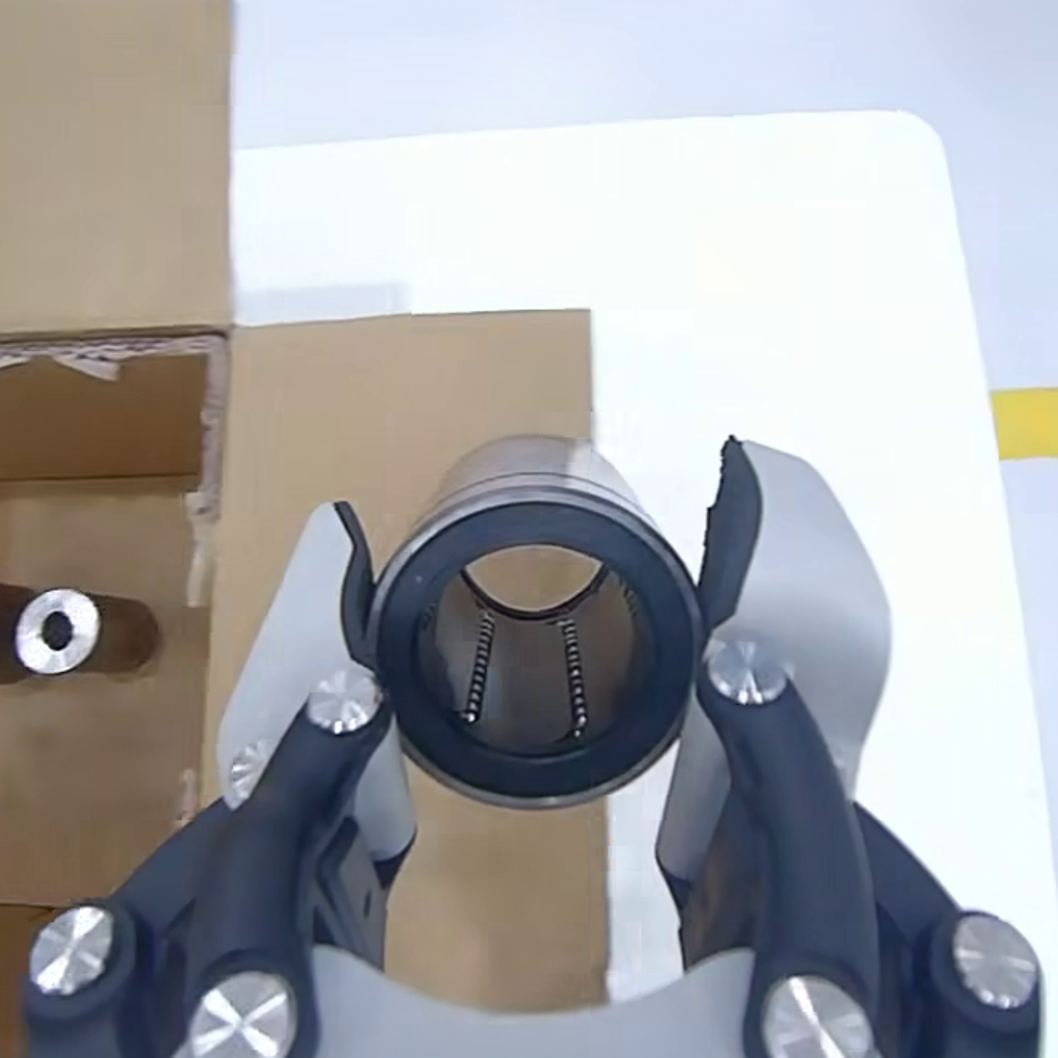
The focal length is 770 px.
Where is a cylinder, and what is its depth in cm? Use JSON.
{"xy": [559, 677], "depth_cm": 12.2}
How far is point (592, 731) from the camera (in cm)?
11.0
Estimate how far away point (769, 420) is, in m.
0.399
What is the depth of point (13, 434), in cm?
33.1
